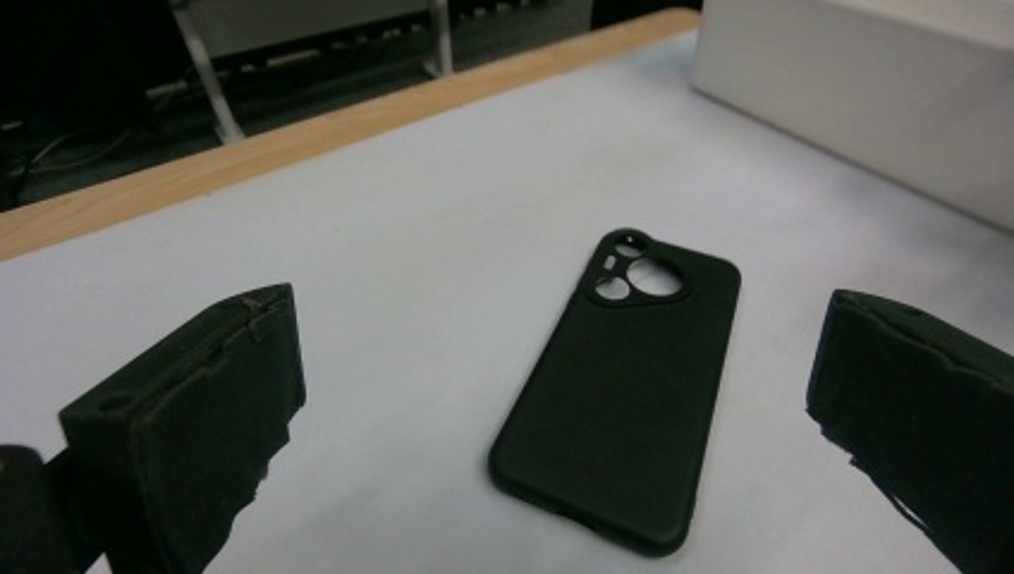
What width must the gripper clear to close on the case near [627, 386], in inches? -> About 2.9 in.
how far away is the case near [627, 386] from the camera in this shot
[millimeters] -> About 222 mm.
